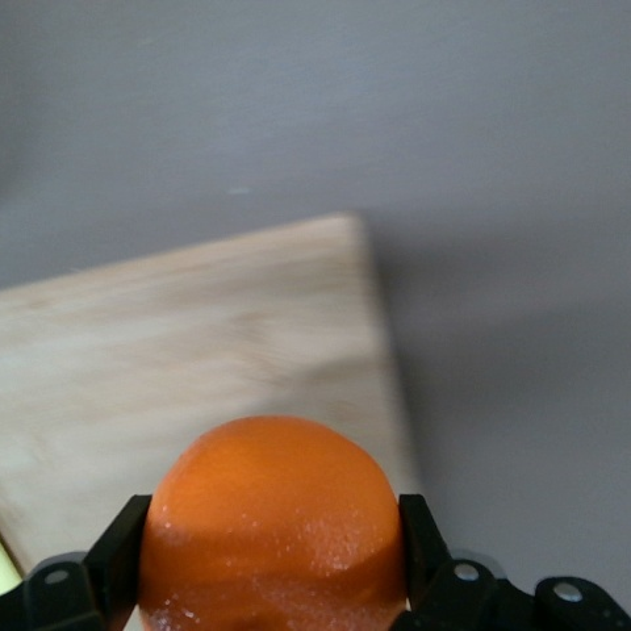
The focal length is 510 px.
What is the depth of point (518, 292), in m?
0.232
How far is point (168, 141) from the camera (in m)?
0.225
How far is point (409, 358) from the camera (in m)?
0.243
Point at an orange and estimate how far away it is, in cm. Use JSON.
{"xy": [274, 525], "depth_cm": 12.1}
